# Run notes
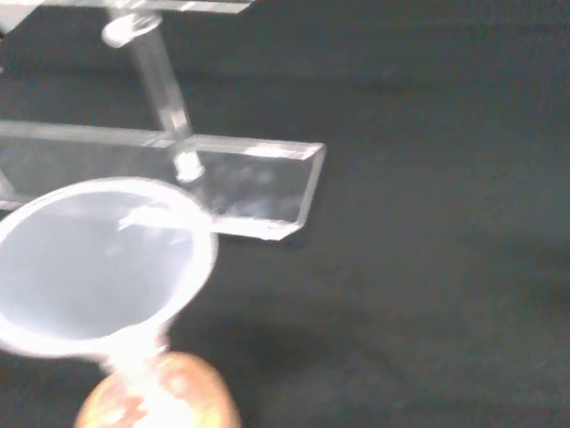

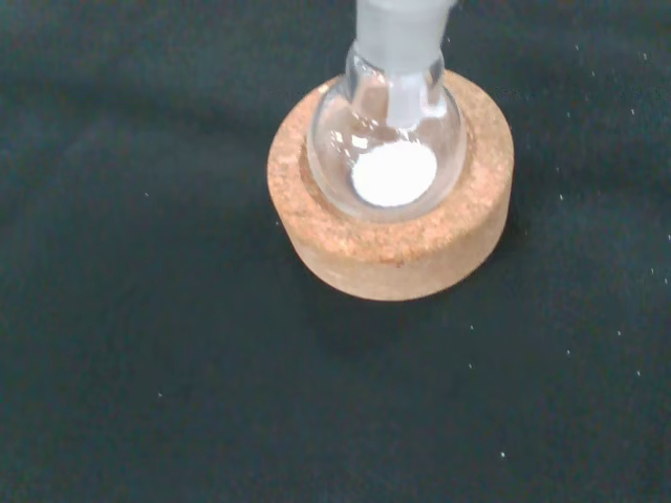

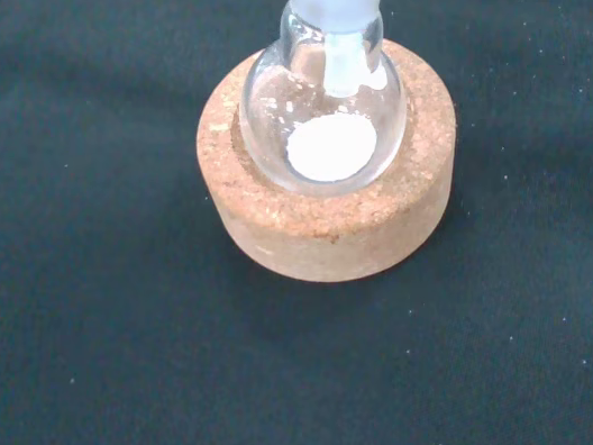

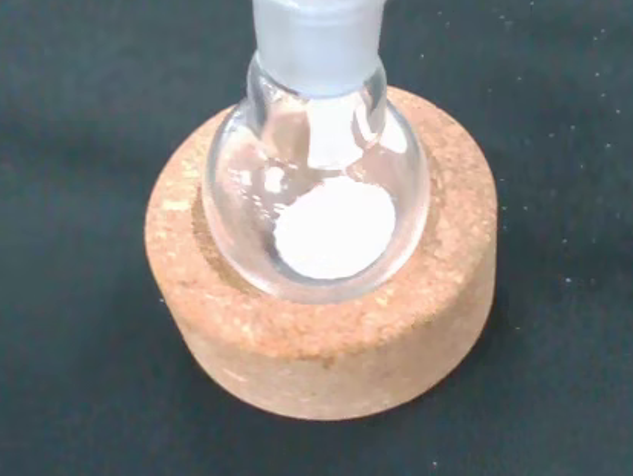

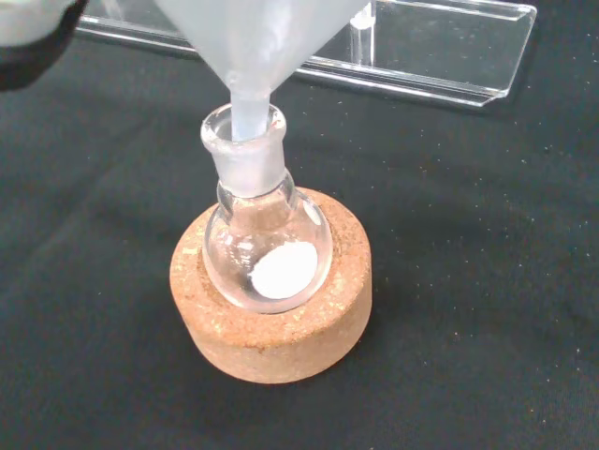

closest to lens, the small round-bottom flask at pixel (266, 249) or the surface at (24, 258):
the small round-bottom flask at pixel (266, 249)
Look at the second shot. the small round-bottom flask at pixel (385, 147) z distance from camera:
19.0 cm
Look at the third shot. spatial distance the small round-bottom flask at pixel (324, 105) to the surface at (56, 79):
13.4 cm
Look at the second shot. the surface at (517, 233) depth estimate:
21.6 cm
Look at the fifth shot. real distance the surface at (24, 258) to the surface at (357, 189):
16.1 cm
